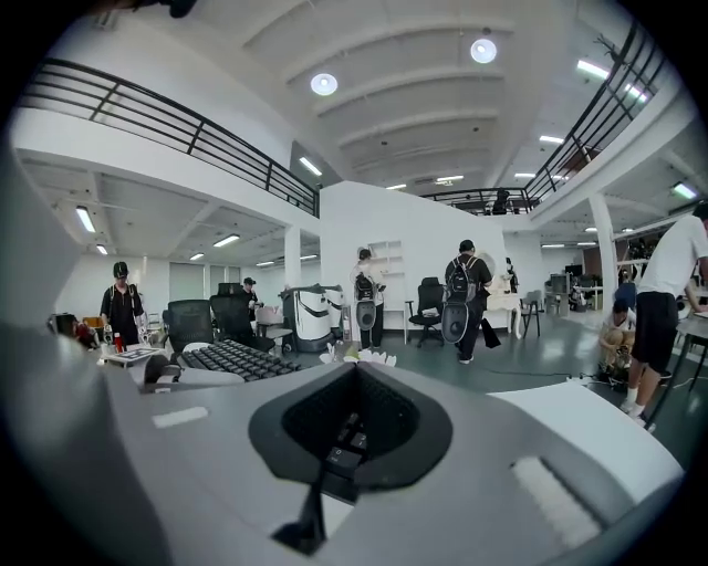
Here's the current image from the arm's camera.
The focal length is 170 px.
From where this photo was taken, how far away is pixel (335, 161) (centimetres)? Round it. 456
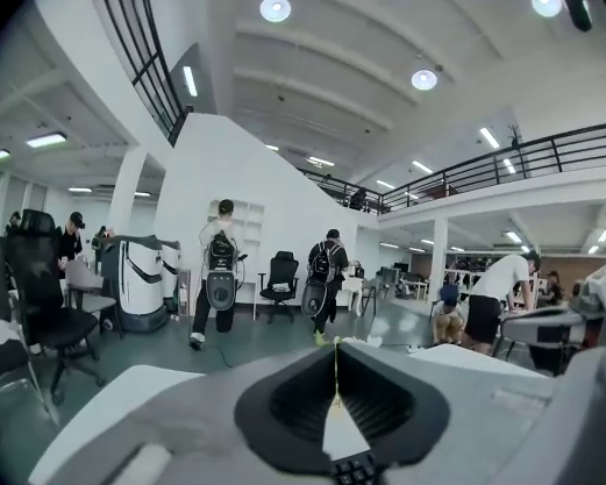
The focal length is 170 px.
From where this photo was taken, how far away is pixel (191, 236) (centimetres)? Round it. 267
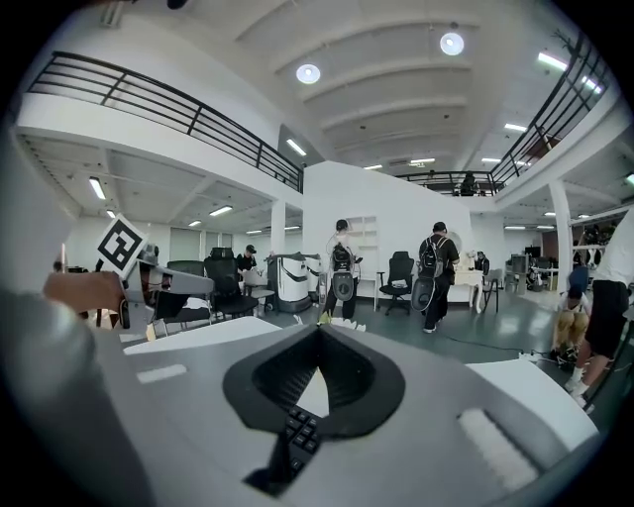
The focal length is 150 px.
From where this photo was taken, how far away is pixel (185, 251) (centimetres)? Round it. 459
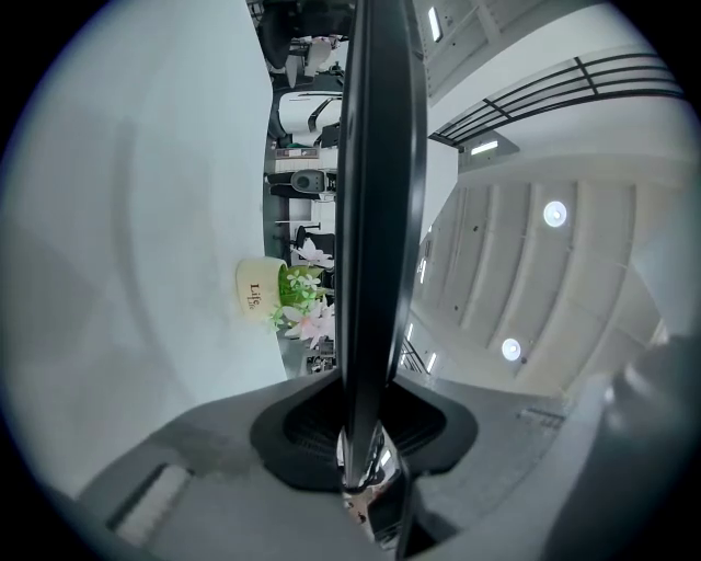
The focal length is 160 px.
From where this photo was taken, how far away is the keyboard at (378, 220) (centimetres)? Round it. 6
